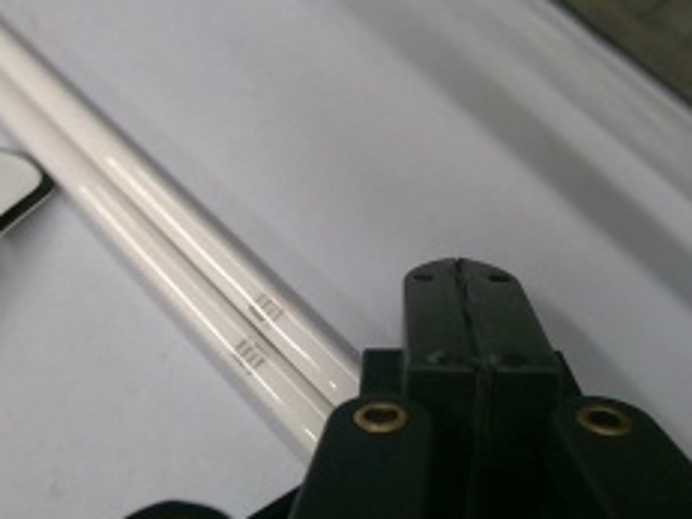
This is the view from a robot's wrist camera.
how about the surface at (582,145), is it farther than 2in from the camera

yes

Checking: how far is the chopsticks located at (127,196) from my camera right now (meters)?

0.124

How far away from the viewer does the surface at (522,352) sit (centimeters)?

7.4

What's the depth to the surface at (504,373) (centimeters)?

7.1

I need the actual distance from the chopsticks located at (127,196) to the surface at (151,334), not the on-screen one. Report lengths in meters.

0.027

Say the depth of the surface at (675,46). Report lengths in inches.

4.4

